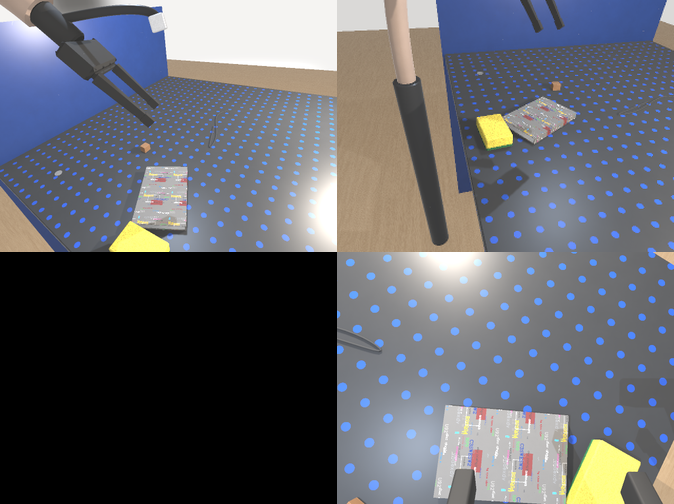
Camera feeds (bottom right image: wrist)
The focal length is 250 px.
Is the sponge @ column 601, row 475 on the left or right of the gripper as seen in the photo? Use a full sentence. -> Relative to the end effector, the sponge @ column 601, row 475 falls on the right.
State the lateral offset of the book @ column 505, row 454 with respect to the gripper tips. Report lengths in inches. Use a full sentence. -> Taken left-right from the claw, the book @ column 505, row 454 is located 1.2 inches to the left.
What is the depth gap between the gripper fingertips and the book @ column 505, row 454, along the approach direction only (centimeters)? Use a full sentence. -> The fingertips would come level with the book @ column 505, row 454 after a forward move of 16.7 centimeters.
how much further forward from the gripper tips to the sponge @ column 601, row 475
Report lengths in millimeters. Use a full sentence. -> To be level with the sponge @ column 601, row 475, the gripper must still advance 150 millimeters.
